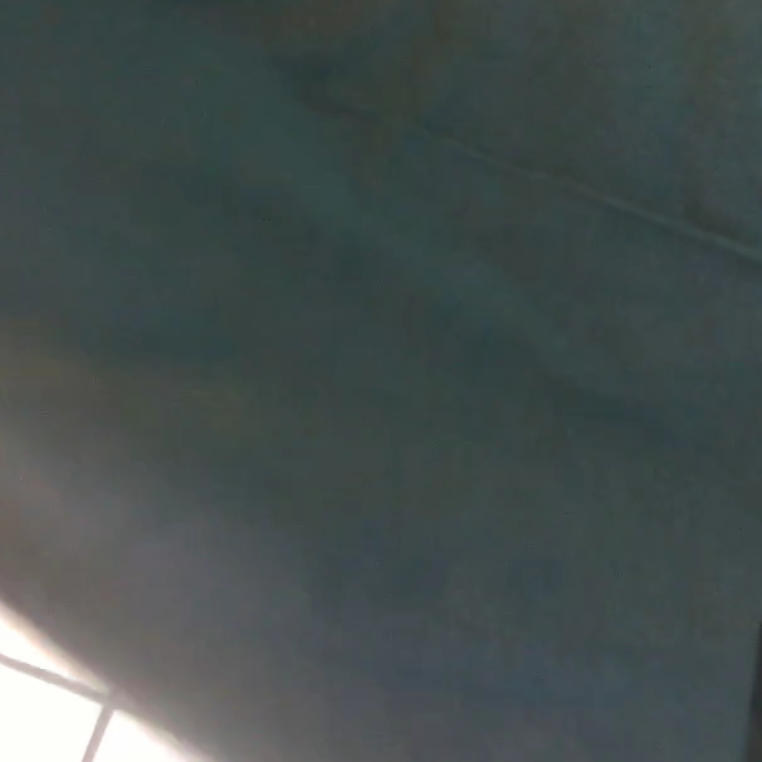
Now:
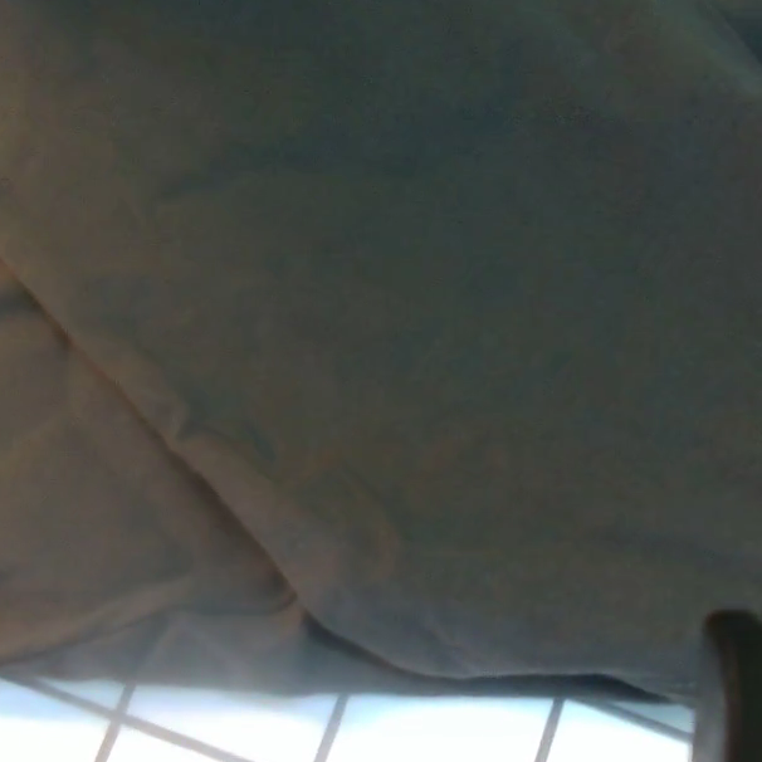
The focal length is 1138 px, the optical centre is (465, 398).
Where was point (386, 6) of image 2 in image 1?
out of view
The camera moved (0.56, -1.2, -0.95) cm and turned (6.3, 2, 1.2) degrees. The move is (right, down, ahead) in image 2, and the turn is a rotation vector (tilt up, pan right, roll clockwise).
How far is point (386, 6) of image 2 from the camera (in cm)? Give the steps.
Match in image 1: out of view, so can't triangulate
Estimated depth ≈ 31.2 cm
